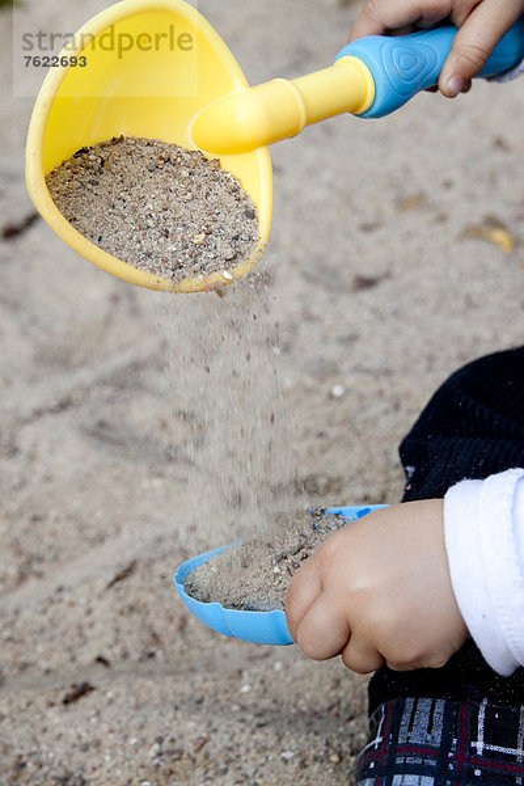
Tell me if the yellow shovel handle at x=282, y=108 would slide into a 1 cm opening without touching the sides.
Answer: no
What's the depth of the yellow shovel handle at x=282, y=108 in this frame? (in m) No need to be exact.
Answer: 0.58 m
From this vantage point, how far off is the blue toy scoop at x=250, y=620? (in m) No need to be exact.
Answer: 0.55 m
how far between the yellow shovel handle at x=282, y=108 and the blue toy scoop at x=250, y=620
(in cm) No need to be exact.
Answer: 22 cm
